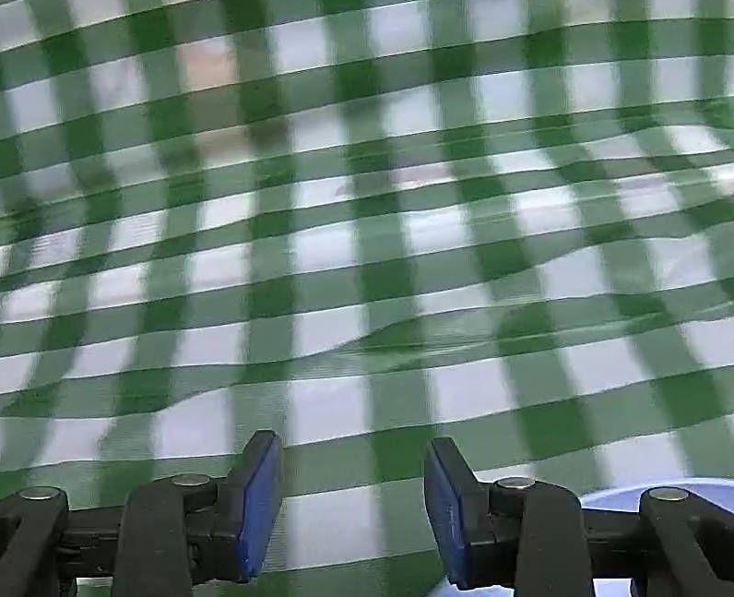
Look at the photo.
At what distance from the camera does point (307,108) appear (m)? Number only. -> 0.421
At what distance from the camera does point (65,407) appear (m)? Number only. -> 0.313
At what distance from the camera does point (353,59) appear (m)? Number only. -> 0.407
